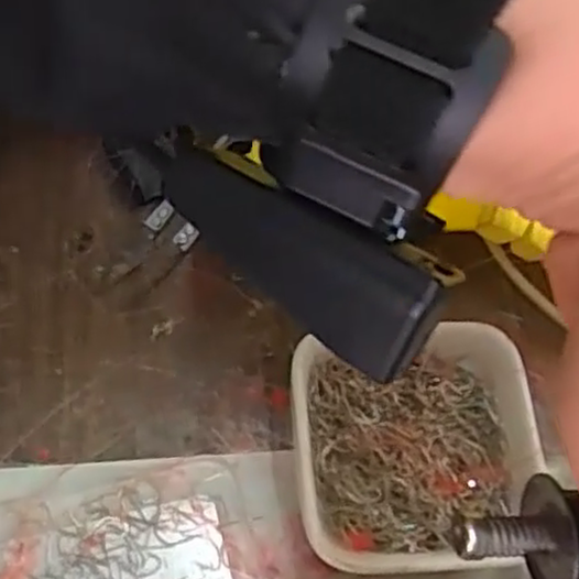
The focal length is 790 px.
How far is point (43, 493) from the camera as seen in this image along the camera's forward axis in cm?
27.3

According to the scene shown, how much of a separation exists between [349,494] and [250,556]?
40 mm

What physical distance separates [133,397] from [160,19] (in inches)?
7.08

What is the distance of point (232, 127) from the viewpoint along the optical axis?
169 mm

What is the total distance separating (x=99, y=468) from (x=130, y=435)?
0.016 metres

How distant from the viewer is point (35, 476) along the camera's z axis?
281 millimetres

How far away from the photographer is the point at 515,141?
0.141 m

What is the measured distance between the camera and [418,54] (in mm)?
138

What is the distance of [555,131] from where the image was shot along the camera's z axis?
0.448 ft

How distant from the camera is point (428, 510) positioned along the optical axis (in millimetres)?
275

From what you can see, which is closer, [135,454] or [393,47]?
[393,47]

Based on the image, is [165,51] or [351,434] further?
[351,434]

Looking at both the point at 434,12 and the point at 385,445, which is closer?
the point at 434,12

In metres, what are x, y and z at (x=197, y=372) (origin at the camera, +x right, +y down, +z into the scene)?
(-0.036, 0.032, 0.304)

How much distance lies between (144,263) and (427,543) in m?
0.147

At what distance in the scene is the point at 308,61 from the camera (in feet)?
0.486

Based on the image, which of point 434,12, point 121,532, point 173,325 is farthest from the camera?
point 173,325

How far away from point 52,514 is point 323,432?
0.100 meters

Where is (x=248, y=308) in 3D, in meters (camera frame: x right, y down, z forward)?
(-0.017, 0.008, 0.316)

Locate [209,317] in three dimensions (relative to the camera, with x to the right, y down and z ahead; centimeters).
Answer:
(-3.2, 1.1, 31.4)

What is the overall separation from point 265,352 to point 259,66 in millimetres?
175

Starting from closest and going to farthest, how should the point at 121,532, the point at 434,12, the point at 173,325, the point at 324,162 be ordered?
the point at 434,12, the point at 324,162, the point at 121,532, the point at 173,325

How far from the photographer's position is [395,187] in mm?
169
